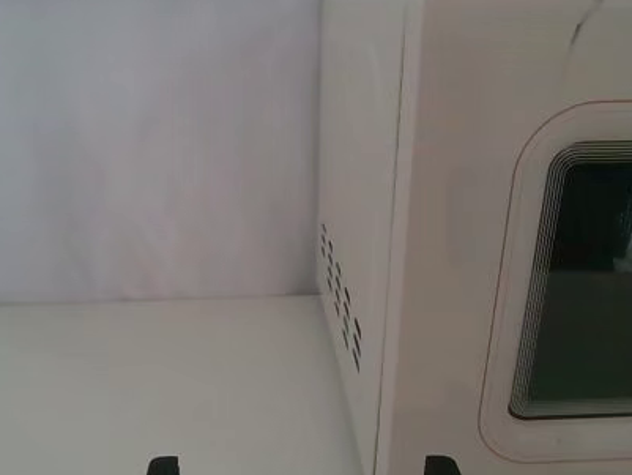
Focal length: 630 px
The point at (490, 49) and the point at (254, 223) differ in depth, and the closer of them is the point at (490, 49).
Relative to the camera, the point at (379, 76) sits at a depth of 28 centimetres.
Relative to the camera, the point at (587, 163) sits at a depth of 24 centimetres.
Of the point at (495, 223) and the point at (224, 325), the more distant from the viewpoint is the point at (224, 325).
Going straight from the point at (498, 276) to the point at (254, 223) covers 31 centimetres.
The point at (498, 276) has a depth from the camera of 25 centimetres.
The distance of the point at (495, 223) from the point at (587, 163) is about 4 centimetres.
